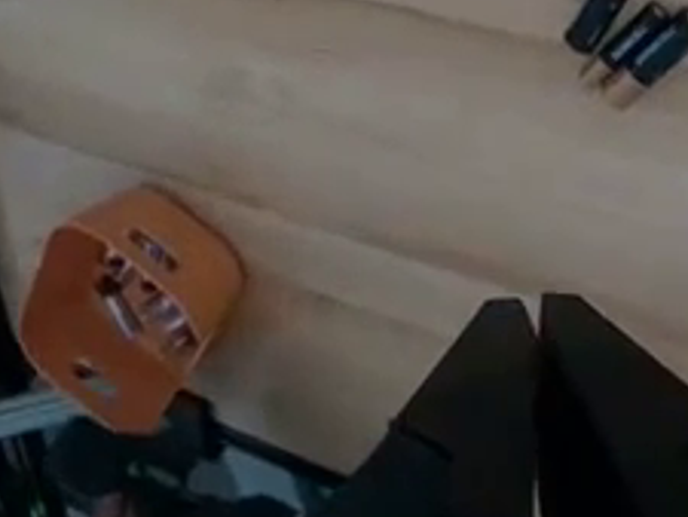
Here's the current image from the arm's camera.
Compare pixel [301, 435] with pixel [383, 172]: which one is closer to the camera?
Pixel [383, 172]
What's the depth to pixel [169, 411]? I need it in millimetres.
696 mm
Estimate the distance between the camera and pixel [325, 267]. I need it in millimetres.
547 mm
